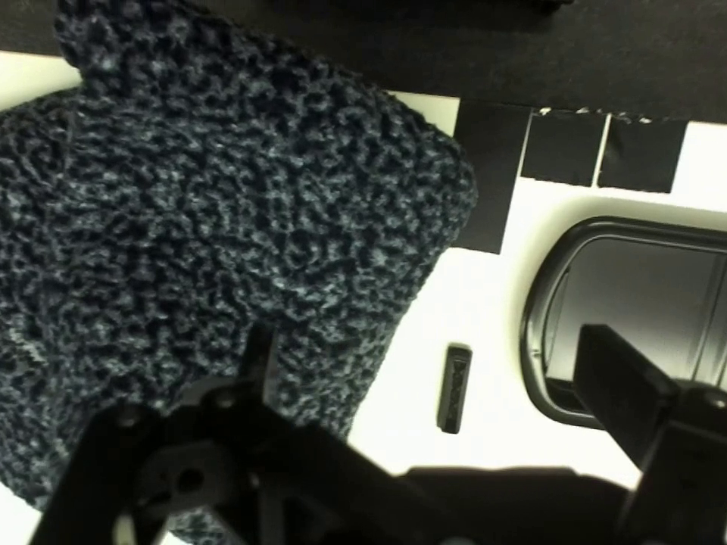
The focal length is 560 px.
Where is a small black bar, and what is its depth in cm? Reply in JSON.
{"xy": [453, 387], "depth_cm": 41.8}
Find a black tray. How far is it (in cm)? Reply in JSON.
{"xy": [646, 288], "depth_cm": 37.7}
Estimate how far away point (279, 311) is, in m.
0.31
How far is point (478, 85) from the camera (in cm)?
110.1
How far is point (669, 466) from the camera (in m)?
0.09
